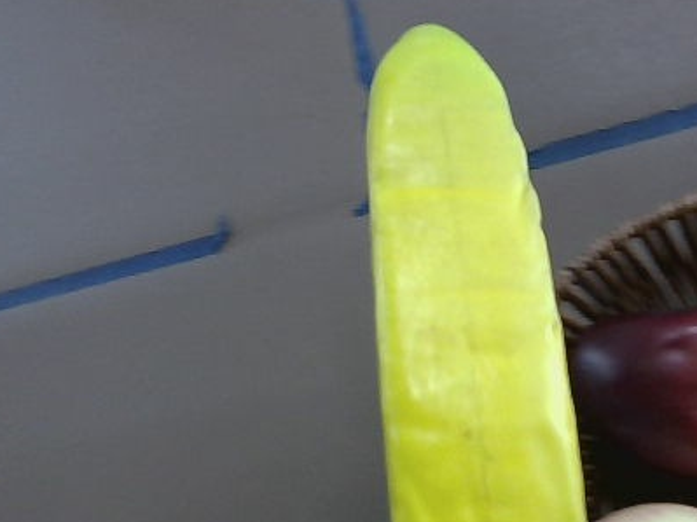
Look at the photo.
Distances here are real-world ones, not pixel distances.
How far is the point at (400,130) away from the point at (241,262)?
12.0 inches

The point at (430,60) vs the point at (469,362): is the first one farther from the camera? Reply YES or NO.
YES

Give me the depth of the point at (7,505).
18.3 inches

How far back from the lens is the point at (566,227)?
13.9 inches

Is distance camera to the point at (241,262) smaller than 40 inches? Reply YES or NO.
YES

distance from camera to the point at (77,426)?
17.8 inches

